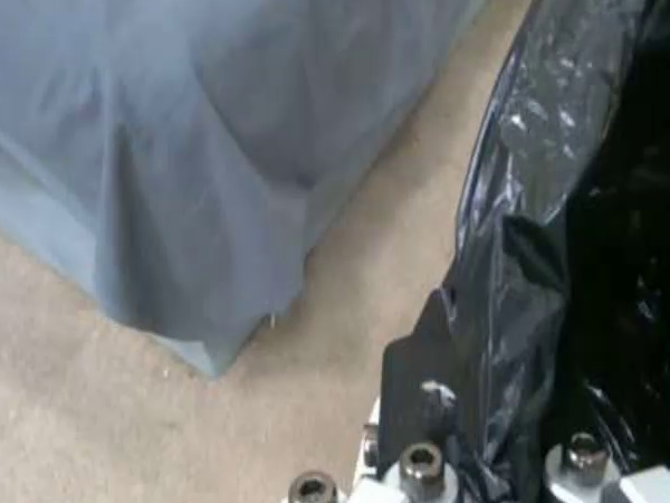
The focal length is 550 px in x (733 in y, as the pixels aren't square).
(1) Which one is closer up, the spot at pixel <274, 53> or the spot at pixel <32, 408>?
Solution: The spot at pixel <274, 53>.
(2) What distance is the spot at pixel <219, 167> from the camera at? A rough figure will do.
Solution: 403 millimetres.
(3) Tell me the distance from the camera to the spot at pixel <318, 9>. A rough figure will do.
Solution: 471 millimetres.
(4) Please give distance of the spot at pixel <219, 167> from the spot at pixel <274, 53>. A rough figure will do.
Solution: 84 millimetres.
